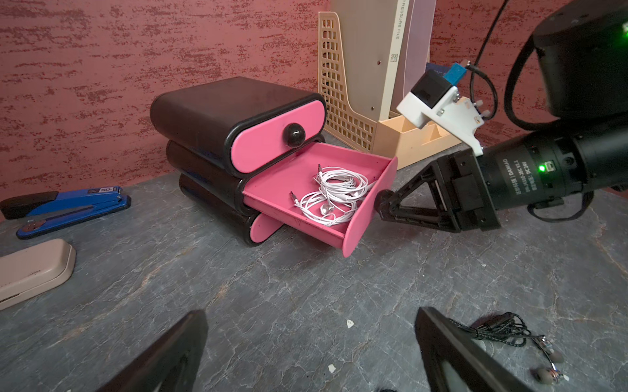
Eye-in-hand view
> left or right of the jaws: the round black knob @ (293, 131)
left
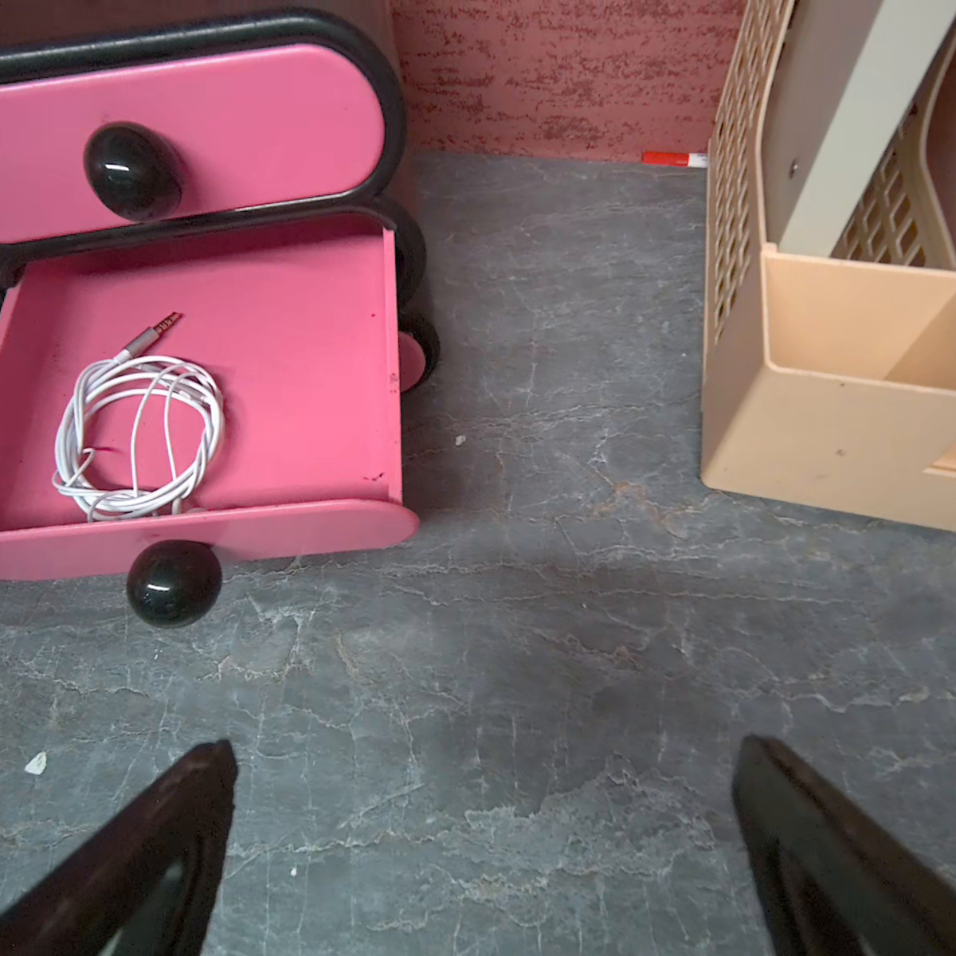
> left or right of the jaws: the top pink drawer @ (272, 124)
left
